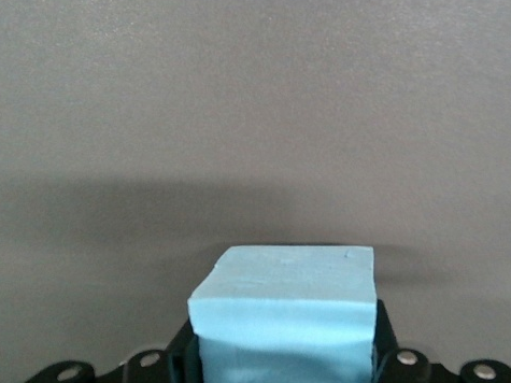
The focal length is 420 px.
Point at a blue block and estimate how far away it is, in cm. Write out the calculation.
Position in the image: (283, 314)
Edges: (200, 341), (372, 341)
Apparent span = 372 - 200 = 172 px
True span ≈ 5.1 cm
Depth = focal length · true span / apparent span = 420 · 5.1 / 172 = 12.5 cm
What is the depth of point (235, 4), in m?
0.190
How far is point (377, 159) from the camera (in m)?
0.201
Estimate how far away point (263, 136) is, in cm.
19.9
